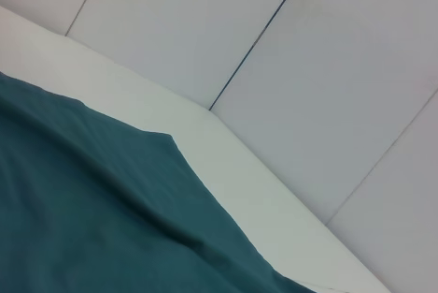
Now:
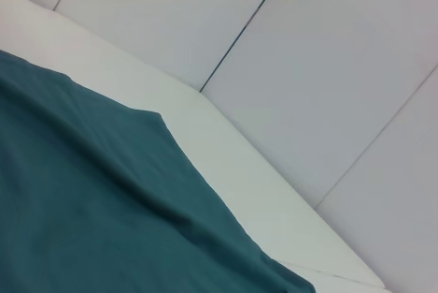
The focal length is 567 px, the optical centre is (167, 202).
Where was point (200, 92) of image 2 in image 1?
[209, 110]
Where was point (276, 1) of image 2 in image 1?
[283, 20]
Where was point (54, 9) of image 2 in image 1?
[66, 34]
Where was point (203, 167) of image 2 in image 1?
[214, 186]
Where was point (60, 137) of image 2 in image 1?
[75, 163]
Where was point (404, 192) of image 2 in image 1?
[415, 207]
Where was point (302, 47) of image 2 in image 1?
[309, 65]
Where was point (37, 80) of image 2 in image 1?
[52, 108]
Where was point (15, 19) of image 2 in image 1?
[29, 46]
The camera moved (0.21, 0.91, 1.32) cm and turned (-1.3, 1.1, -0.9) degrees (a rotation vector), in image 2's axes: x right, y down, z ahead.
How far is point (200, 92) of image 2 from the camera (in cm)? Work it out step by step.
Same point in image 1: (209, 110)
Lens distortion: small
With the camera's turn undone = (209, 110) rotated by (1.3, -1.1, 0.9) degrees = (200, 97)
Shift in y = 97 - 92 = 5 px, too small to triangulate
Depth ≈ 123.6 cm
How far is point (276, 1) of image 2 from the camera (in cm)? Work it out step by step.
Same point in image 1: (283, 20)
Lens distortion: small
With the camera's turn undone = (283, 20) rotated by (1.3, -1.1, 0.9) degrees = (275, 8)
Shift in y = 8 - 1 = 7 px, too small to triangulate
Depth ≈ 114.1 cm
